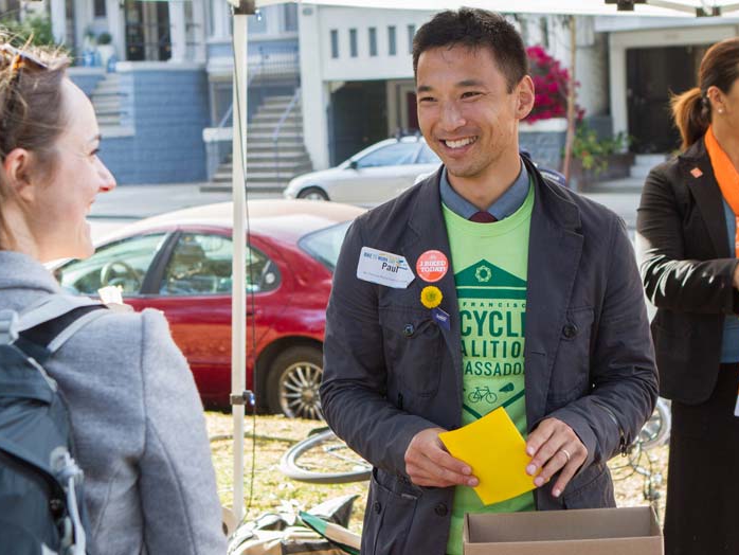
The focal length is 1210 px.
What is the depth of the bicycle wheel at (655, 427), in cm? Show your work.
Endpoints: (668, 402), (642, 449)
True size ≈ 25.8 cm
Apparent size = √((668 − 642)² + (449 − 402)²) = 54 px
Distance from the camera = focal length × true size ÷ apparent size = 1210 × 25.8 ÷ 54 = 578.1 cm
